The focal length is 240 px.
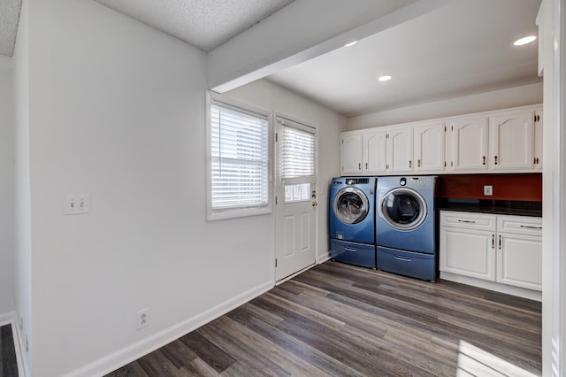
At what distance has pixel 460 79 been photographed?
2.81 meters

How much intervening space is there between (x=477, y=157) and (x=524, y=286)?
1505mm

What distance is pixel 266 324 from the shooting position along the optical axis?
2172mm

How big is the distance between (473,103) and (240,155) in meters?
3.25

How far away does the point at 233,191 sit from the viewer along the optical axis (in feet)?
7.97

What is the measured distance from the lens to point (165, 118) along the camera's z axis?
6.22 feet

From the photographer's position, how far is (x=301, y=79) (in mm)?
2803

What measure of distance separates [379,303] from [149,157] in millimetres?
2537

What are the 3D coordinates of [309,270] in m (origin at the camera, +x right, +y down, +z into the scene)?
(0.37, 1.16, 3.47)

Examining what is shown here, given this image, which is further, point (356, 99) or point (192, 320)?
point (356, 99)

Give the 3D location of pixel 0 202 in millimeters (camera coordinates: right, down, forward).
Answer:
(-2434, 118, 2107)

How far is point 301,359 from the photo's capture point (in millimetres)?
1747

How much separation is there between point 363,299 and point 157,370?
196 cm

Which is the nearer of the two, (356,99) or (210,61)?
(210,61)

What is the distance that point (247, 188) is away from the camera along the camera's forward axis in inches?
102

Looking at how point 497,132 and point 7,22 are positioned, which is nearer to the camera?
point 7,22

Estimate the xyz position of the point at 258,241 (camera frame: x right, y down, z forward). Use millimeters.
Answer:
(-271, 586, 2725)

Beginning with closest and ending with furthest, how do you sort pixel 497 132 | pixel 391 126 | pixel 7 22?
pixel 7 22 → pixel 497 132 → pixel 391 126

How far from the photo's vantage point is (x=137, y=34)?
68.5 inches

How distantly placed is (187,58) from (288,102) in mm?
1391

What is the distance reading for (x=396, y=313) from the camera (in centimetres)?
233

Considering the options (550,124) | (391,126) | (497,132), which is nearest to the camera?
(550,124)

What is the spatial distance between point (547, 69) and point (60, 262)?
282 centimetres
